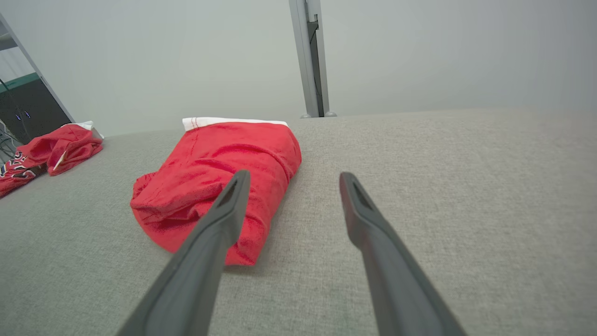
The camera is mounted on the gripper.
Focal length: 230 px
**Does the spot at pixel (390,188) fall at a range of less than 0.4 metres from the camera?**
yes

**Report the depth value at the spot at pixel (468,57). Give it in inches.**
21.0 inches

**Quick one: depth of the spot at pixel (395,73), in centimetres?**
59.1 centimetres

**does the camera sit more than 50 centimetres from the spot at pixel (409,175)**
no

